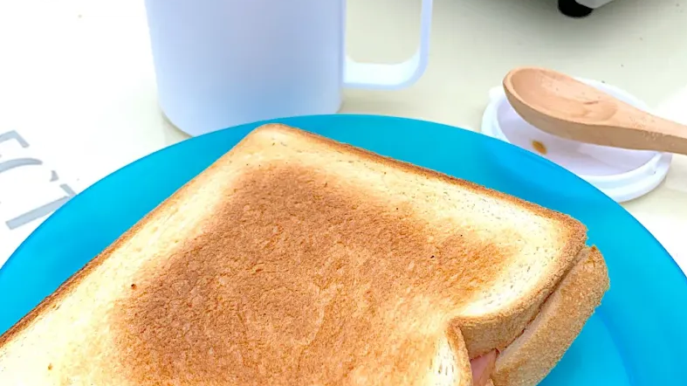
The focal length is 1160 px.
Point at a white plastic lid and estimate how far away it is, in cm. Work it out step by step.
Pixel: (577, 155)
Endpoints: (485, 112), (662, 179)
Apparent span = sqrt((662 - 485)^2 + (179 - 112)^2) = 189 px
Real span: about 8.0 cm
Distance = focal length * real span / apparent span = 1160 * 8.0 / 189 = 49.1 cm
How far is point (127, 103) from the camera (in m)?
0.523
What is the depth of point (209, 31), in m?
0.454
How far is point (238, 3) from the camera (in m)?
0.447
